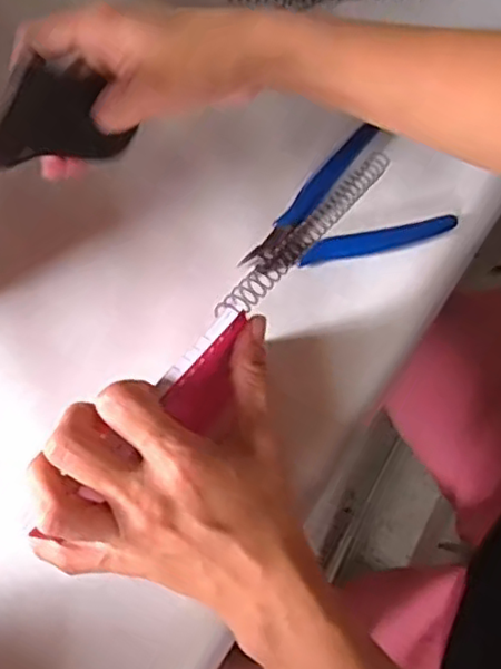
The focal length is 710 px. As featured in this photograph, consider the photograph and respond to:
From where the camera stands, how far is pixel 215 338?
12.65 inches

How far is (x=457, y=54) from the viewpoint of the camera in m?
0.338

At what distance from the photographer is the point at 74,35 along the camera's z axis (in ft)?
1.084

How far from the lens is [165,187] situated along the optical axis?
43.4 cm

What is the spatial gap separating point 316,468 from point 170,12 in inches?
9.62

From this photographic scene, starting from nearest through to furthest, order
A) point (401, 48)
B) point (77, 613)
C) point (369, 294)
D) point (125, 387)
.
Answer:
1. point (125, 387)
2. point (401, 48)
3. point (77, 613)
4. point (369, 294)

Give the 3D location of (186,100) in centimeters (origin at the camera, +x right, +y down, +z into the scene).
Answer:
(-3.1, -11.4, 34.1)

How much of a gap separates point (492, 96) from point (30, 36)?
227 mm

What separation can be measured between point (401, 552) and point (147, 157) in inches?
34.62

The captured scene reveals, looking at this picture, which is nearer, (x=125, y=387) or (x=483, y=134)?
(x=125, y=387)

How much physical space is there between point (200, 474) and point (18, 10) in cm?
37.2

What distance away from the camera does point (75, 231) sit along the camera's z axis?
1.428 ft

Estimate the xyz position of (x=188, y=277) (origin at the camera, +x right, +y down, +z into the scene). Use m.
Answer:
(-0.036, -0.034, 0.415)

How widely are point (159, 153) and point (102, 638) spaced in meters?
0.275

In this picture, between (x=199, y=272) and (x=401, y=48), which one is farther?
(x=199, y=272)

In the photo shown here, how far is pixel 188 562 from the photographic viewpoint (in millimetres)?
310

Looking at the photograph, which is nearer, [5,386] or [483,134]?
[483,134]

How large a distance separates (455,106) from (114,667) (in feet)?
1.070

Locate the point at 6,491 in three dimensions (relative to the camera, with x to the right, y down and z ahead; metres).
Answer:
(-0.132, 0.084, 0.393)

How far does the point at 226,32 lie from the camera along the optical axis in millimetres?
324

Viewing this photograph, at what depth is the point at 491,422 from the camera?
0.516 meters

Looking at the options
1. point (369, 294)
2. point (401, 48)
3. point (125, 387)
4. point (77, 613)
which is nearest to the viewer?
point (125, 387)

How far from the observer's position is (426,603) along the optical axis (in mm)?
511
